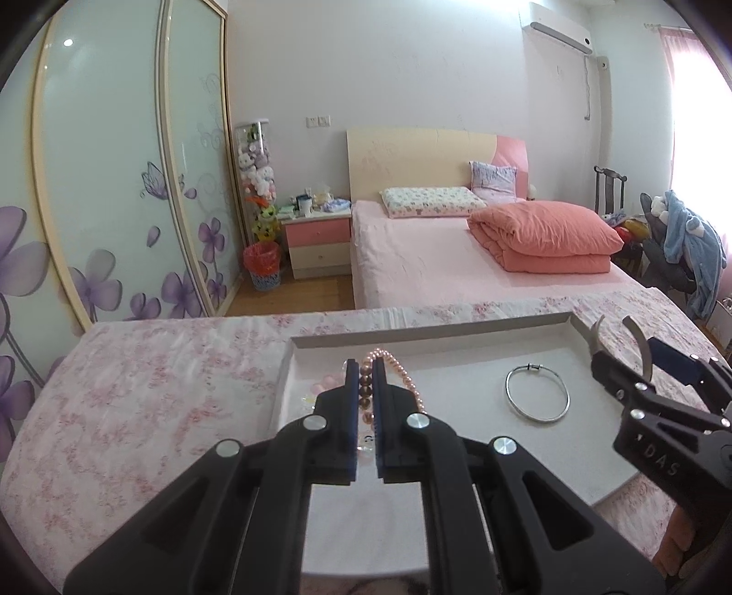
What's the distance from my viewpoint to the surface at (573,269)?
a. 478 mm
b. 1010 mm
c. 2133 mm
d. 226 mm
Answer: b. 1010 mm
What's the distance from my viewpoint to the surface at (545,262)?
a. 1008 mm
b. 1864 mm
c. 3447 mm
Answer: a. 1008 mm
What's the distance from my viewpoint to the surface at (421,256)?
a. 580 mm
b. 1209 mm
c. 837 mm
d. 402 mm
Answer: b. 1209 mm
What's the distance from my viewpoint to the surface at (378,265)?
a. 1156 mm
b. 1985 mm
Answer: a. 1156 mm
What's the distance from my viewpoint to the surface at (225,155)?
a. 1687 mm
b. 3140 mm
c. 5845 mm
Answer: a. 1687 mm
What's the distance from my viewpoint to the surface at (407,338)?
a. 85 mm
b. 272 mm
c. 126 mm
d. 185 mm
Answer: b. 272 mm
